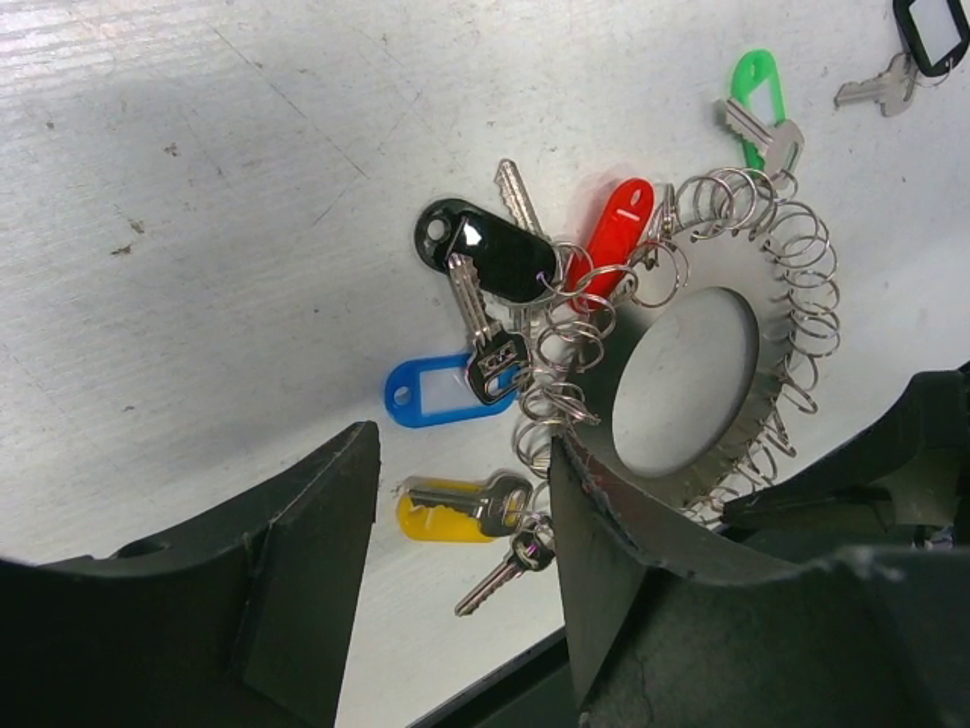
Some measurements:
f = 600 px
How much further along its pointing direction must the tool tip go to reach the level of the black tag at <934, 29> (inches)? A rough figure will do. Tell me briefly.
Still 7 inches.
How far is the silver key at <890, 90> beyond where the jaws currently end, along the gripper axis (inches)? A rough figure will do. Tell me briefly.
Still 7 inches.
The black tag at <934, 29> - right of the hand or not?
yes
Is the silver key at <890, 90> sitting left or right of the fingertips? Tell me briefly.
Looks like right.
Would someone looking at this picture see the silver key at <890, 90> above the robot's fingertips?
Yes.
